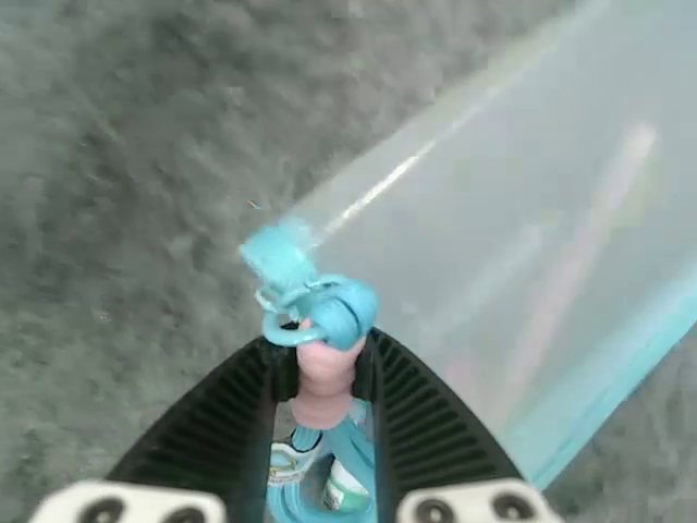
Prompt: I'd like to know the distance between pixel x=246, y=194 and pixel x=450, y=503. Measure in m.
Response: Roughly 0.14 m in a straight line.

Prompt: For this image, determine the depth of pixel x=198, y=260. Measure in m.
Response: That's 0.19 m.

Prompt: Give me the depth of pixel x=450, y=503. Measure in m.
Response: 0.08 m from the camera.

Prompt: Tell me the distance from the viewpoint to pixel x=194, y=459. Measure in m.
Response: Estimated at 0.08 m.

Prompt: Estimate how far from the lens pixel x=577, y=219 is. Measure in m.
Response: Depth: 0.20 m.

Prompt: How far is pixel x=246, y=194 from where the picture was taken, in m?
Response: 0.19 m from the camera.

